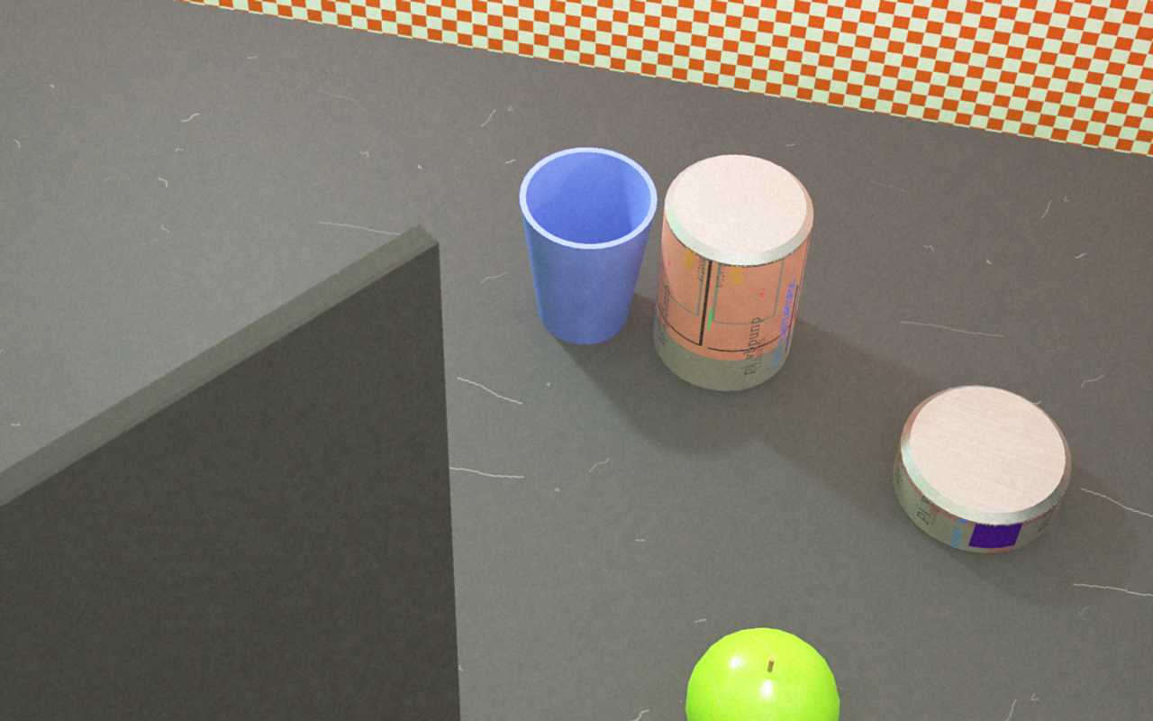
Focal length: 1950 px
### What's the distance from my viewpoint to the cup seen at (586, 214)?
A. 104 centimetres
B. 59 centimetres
A

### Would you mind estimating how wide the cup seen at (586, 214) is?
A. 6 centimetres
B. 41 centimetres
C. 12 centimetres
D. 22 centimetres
A

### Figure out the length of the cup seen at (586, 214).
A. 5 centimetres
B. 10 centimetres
B

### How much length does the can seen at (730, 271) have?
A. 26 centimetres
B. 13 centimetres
B

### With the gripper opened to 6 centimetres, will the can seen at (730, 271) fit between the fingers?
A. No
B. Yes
A

